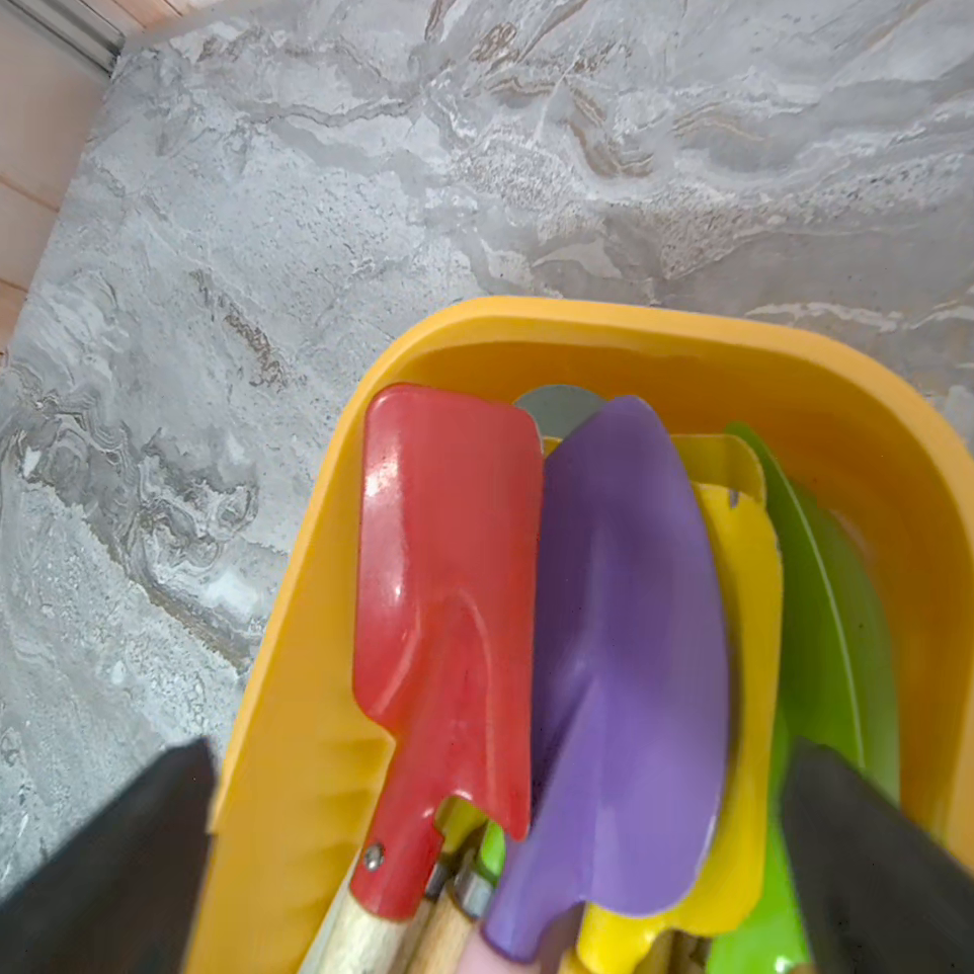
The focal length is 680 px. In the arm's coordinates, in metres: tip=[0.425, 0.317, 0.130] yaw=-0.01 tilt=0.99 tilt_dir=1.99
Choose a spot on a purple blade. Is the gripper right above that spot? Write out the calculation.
Purple blade: at (598, 729)
Where the gripper would land: (623, 763)
Gap right in the picture: about -0.004 m
Gap up in the picture: about 0.005 m
Picture right, in the arm's axes = (cos(yaw), sin(yaw)) = (cos(-0.01), sin(-0.01)) = (1.000, -0.010)
Picture up, in the arm's axes = (-sin(yaw), cos(yaw)) = (0.010, 1.000)
Move = gap right * picture right + gap up * picture up = -0.004 * (1.000, -0.010) + 0.005 * (0.010, 1.000) = (-0.004, 0.005) m
Target = tip + move = (0.425, 0.317) + (-0.004, 0.005) = (0.421, 0.322) m
Distance to move = sqrt((-0.004)^2 + 0.005^2) = 0.006 m
Lined up (within 0.02 m)? 0.006 < 0.02, so yes
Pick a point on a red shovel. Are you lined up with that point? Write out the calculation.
Red shovel: at (451, 506)
Where the gripper would land: (623, 763)
Gap right in the picture: about -0.026 m
Gap up in the picture: about 0.045 m
Picture right, in the arm's axes = (cos(yaw), sin(yaw)) = (cos(-0.01), sin(-0.01)) = (1.000, -0.010)
Picture up, in the arm's axes = (-sin(yaw), cos(yaw)) = (0.010, 1.000)
Move = gap right * picture right + gap up * picture up = -0.026 * (1.000, -0.010) + 0.045 * (0.010, 1.000) = (-0.026, 0.045) m
Target = tip + move = (0.425, 0.317) + (-0.026, 0.045) = (0.399, 0.362) m
Distance to move = sqrt((-0.026)^2 + 0.045^2) = 0.052 m
Lined up (within 0.02 m)? 0.052 >= 0.02, so no
